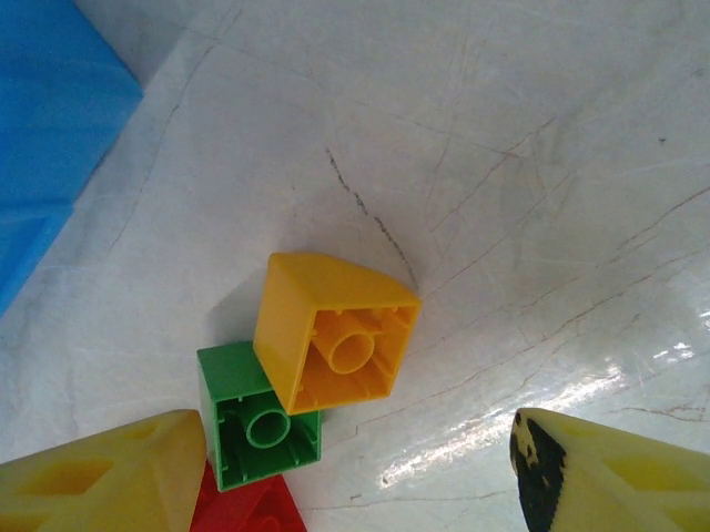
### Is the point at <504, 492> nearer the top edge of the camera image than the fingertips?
No.

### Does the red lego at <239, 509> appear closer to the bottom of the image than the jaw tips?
Yes.

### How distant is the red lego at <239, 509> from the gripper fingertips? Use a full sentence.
Right now, the red lego at <239, 509> is 8.1 cm from the gripper tips.

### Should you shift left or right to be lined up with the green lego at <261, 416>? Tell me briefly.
The green lego at <261, 416> lies to the gripper's left.

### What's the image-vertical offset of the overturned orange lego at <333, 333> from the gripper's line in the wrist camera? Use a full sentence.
For the arm to point straight at the overturned orange lego at <333, 333>, its up/down shift in the gripper's own frame is 1.1 cm up.

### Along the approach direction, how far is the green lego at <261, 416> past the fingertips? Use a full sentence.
The axial distance from the jaws to the green lego at <261, 416> is 2.5 cm.

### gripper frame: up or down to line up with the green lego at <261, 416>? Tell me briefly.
Move the gripper down.

